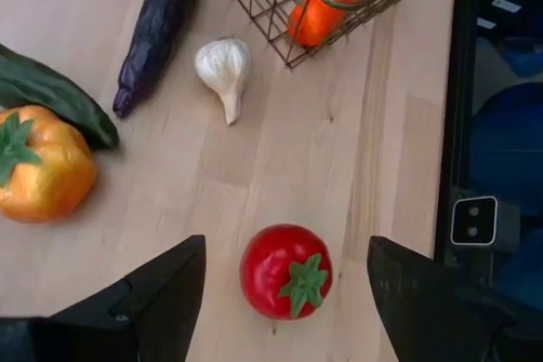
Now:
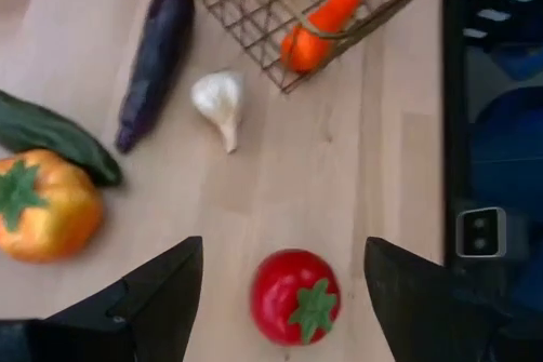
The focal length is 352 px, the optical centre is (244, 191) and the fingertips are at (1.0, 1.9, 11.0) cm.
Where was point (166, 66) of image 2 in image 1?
[169, 30]
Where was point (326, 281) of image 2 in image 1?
[318, 257]
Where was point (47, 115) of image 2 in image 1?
[42, 70]
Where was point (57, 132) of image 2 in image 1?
[53, 89]
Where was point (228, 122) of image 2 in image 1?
[230, 92]
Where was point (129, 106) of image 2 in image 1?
[129, 69]
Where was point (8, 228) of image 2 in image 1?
out of view
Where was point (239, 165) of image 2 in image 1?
[239, 138]
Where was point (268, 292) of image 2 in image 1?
[260, 265]
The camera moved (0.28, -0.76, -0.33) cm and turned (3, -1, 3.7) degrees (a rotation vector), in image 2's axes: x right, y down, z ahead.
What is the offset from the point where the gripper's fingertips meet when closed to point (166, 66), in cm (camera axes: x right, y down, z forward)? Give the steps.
In image 1: (169, 30)
Lens distortion: small
Corrected for the turn = (169, 30) rotated by (-3, 1, -3.7) degrees = (168, 57)
Shift in y = 57 - 66 = -9 px, too small to triangulate
Depth by eye ≈ 30.9 cm
Right of the camera = (x - centre x) · depth / focal length = (166 - 244) · 30.9 / 352 = -6.8 cm
Down from the camera = (y - centre y) · depth / focal length = (66 - 191) · 30.9 / 352 = -11.0 cm
From the fingertips = (right, down, depth) - fingertips = (-6.8, -11.0, 30.9) - (1.0, 1.9, 11.0) = (-7.8, -12.9, 19.9) cm
Would the fingertips close on that exact spot? no
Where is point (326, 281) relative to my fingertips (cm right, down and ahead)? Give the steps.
In image 1: (318, 257)
Lens distortion: small
Corrected for the turn = (318, 257) rotated by (-3, 1, -3.7) degrees = (330, 271)
Shift in y = 271 - 281 = -10 px
Pixels from centre = 271 - 191 = 80 px
Depth = (focal length · move down - pixels from centre · move ahead) / shift = (352 · (-0.76) - 80 · (-0.33)) / (-10) = (-267.52 - (-26.4)) / (-10) = -241.12 / (-10) = 24.1 cm
Right of the camera = (x - centre x) · depth / focal length = (326 - 244) · 24.1 / 352 = 5.6 cm
Down from the camera = (y - centre y) · depth / focal length = (281 - 191) · 24.1 / 352 = 6.2 cm
From the fingertips = (right, down, depth) - fingertips = (5.6, 6.2, 24.1) - (1.0, 1.9, 11.0) = (4.6, 4.3, 13.1) cm
Would the fingertips close on that exact spot? no
